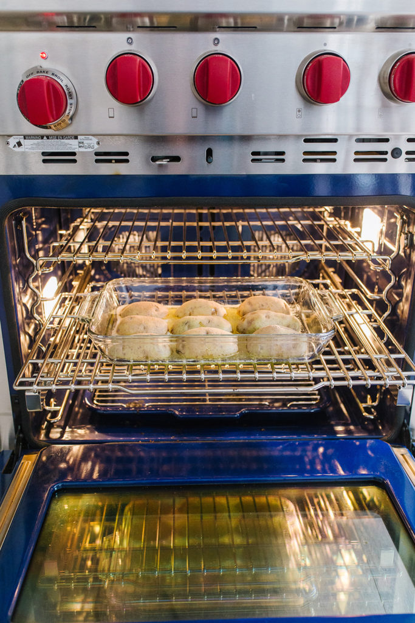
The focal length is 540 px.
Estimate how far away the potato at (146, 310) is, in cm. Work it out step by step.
Edges: (120, 311), (168, 312)
Actual size: about 11.2 cm
Apparent size = sqrt((168 - 120)^2 + (312 - 311)^2) = 48 px
Distance = focal length * actual size / apparent size = 540 * 11.2 / 48 = 126.0 cm
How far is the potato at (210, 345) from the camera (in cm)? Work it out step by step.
Edges: (176, 343), (237, 343)
Actual size: about 12.4 cm
Apparent size = 237 - 176 = 61 px
Distance = focal length * actual size / apparent size = 540 * 12.4 / 61 = 109.8 cm
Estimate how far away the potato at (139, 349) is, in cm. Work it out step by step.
Edges: (109, 348), (171, 348)
Actual size: about 12.6 cm
Apparent size = 171 - 109 = 62 px
Distance = focal length * actual size / apparent size = 540 * 12.6 / 62 = 109.7 cm
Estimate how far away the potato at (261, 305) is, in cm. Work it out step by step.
Edges: (237, 310), (289, 308)
Actual size: about 12.5 cm
Apparent size = sqrt((289 - 237)^2 + (310 - 308)^2) = 52 px
Distance = focal length * actual size / apparent size = 540 * 12.5 / 52 = 129.8 cm
